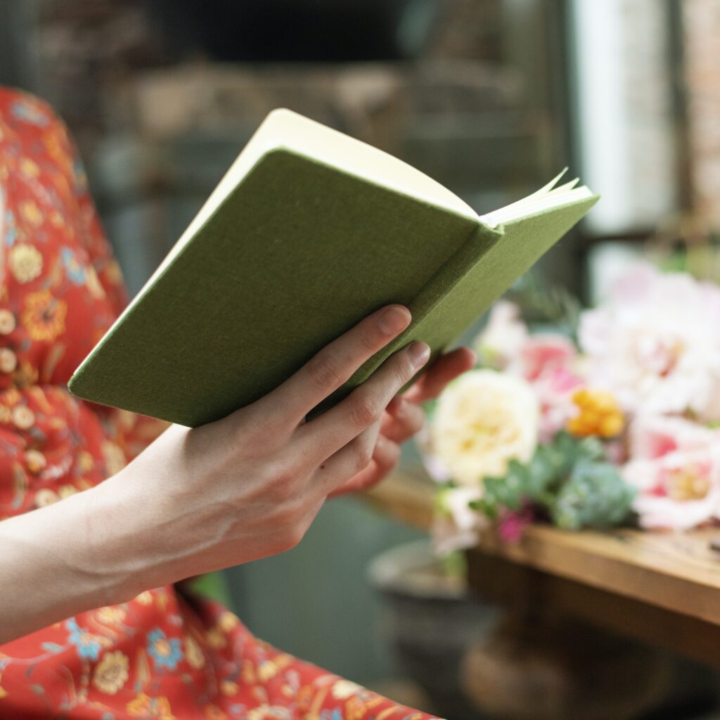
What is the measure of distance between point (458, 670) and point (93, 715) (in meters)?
1.30

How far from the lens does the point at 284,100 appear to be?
2139 mm

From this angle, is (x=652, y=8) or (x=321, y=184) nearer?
(x=321, y=184)

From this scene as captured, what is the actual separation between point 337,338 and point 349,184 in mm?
118

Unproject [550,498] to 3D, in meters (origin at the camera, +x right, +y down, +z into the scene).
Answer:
(0.20, 0.14, 0.92)

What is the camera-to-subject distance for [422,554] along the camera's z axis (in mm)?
2027

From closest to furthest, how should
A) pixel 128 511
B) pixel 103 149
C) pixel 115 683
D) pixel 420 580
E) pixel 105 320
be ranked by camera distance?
pixel 128 511 → pixel 115 683 → pixel 105 320 → pixel 420 580 → pixel 103 149

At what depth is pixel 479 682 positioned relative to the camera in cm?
120

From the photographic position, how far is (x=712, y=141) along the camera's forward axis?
2.24 m

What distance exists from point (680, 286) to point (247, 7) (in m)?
1.24

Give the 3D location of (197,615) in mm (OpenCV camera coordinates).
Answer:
(-141, 223, 774)

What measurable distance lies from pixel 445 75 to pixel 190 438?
2.00 metres

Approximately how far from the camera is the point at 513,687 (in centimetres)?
117

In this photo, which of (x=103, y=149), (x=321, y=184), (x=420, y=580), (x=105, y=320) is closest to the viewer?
(x=321, y=184)

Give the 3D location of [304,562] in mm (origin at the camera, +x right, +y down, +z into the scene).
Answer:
(-133, 489, 2146)

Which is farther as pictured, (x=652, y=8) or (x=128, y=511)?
(x=652, y=8)

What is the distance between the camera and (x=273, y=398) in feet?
1.71

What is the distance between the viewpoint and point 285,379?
21.4 inches

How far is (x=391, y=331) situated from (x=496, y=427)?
19.2 inches

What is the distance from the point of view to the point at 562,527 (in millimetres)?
905

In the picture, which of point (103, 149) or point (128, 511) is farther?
point (103, 149)

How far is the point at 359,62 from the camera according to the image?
1978 millimetres

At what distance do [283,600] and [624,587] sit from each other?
4.79 feet
